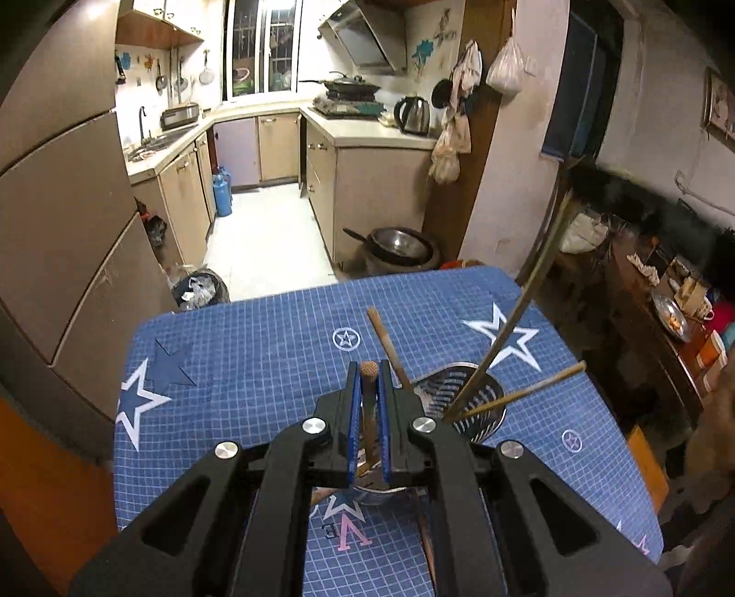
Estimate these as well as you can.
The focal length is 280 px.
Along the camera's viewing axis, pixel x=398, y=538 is 225 mm out.
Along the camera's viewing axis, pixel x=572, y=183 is 85 mm out.
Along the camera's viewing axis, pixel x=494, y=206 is 1200 mm out.
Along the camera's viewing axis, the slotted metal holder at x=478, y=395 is 241 mm out.
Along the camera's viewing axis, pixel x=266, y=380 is 352 mm out.
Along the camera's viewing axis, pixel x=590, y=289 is 1173 mm out.
